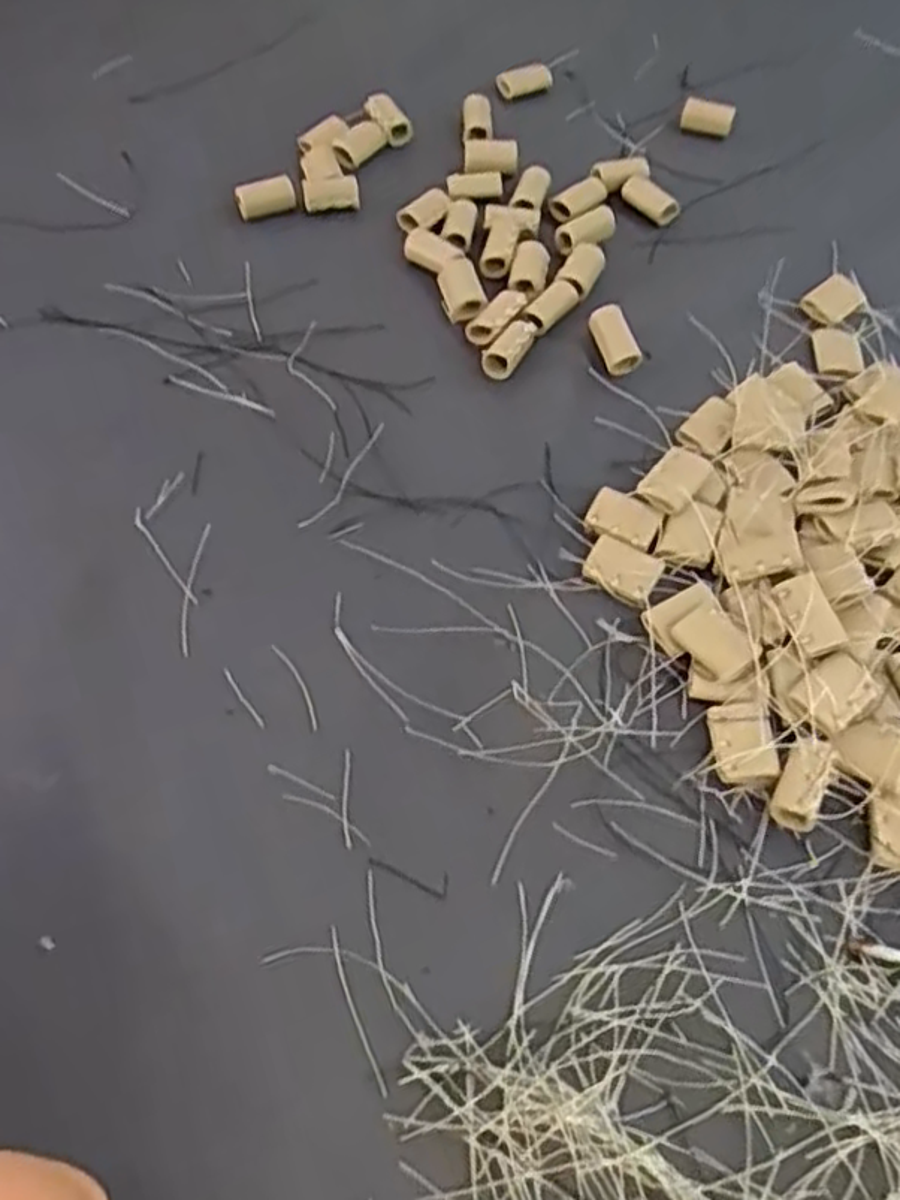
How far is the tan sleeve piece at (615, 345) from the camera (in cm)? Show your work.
Edge pixels: (599, 307), (629, 373)
True size ≈ 2.3 cm
Size in pixels = √((629 - 599)² + (373 - 307)²) = 72 px
Focal length ≈ 920 px
Distance from the camera = focal length × true size / size in pixels = 920 × 2.3 / 72 = 29.4 cm
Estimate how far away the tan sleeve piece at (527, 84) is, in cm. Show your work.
Edge pixels: (496, 89), (552, 74)
True size ≈ 2.4 cm
Size in pixels = √((552 - 496)² + (89 - 74)²) = 58 px
Distance from the camera = focal length × true size / size in pixels = 920 × 2.4 / 58 = 38.1 cm
